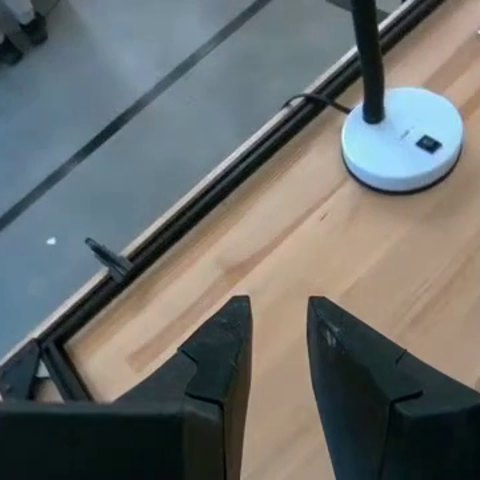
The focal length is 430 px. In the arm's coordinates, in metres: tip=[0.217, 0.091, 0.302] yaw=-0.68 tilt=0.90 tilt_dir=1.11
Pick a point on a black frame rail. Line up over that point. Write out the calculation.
Black frame rail: at (43, 351)
Going straight down, the gripper lands at: (355, 440)
Gap right in the picture ~ -0.326 m
Gap up in the picture ~ 0.099 m
Picture right, in the arm's axes = (cos(yaw), sin(yaw)) = (cos(-0.68), sin(-0.68)) = (0.778, -0.629)
Picture up, in the arm's axes = (-sin(yaw), cos(yaw)) = (0.629, 0.778)
Move = gap right * picture right + gap up * picture up = -0.326 * (0.778, -0.629) + 0.099 * (0.629, 0.778) = (-0.191, 0.282) m
Goal = tip + move = (0.217, 0.091) + (-0.191, 0.282) = (0.026, 0.373) m
Distance to move = sqrt((-0.191)**2 + 0.282**2) = 0.341 m
Lined up already (within 0.02 m)? 0.341 >= 0.02, so no
